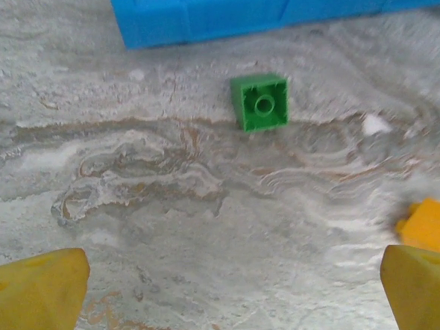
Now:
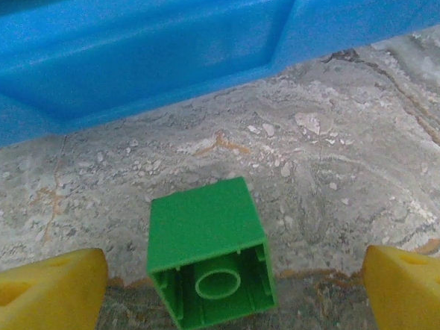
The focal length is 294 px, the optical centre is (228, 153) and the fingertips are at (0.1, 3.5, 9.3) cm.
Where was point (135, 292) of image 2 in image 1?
[216, 125]
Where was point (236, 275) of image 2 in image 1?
[272, 101]
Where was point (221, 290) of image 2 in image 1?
[265, 110]
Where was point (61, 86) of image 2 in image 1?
[203, 14]
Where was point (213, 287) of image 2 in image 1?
[261, 109]
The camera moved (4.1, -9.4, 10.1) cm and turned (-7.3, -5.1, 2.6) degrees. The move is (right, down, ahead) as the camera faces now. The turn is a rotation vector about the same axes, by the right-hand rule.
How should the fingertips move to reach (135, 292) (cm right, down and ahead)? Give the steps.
Same point in image 1: (216, 125)
Lens distortion: small
With the camera's turn undone = (216, 125) rotated by (7.3, 5.1, -2.6) degrees = (240, 86)
Disparity in y = 86 − 292 = -206 px
Pixels from centre = 86 − 153 = -67 px
Depth = (focal length × move down − pixels from centre × move ahead) / disparity = (294 × (-9.4) − (-67) × 10.1) / (-206) = (-2763.6 − (-676.7)) / (-206) = -2086.9 / (-206) = 10.1 cm
Right of the camera = (x − centre x) × depth / focal length = (135 − 228) × 10.1 / 294 = -3.2 cm
Down from the camera = (y − centre y) × depth / focal length = (292 − 153) × 10.1 / 294 = 4.8 cm
Offset = (right, down, depth) − fingertips = (-3.2, 4.8, 10.1) − (0.1, 3.5, 9.3) = (-3.3, 1.3, 0.8) cm
Between the fingers? maybe
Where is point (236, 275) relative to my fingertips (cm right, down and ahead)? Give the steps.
Same point in image 1: (272, 101)
Lens distortion: small
With the camera's turn undone = (272, 101) rotated by (7.3, 5.1, -2.6) degrees = (298, 57)
Disparity in y = 57 − 275 = -218 px
Pixels from centre = 57 − 153 = -96 px
Depth = (focal length × move down − pixels from centre × move ahead) / disparity = (294 × (-9.4) − (-96) × 10.1) / (-218) = (-2763.6 − (-969.6)) / (-218) = -1794 / (-218) = 8.2 cm
Right of the camera = (x − centre x) × depth / focal length = (236 − 228) × 8.2 / 294 = 0.2 cm
Down from the camera = (y − centre y) × depth / focal length = (275 − 153) × 8.2 / 294 = 3.4 cm
Offset = (right, down, depth) − fingertips = (0.2, 3.4, 8.2) − (0.1, 3.5, 9.3) = (0.1, -0.1, -1.1) cm
Between the fingers? yes
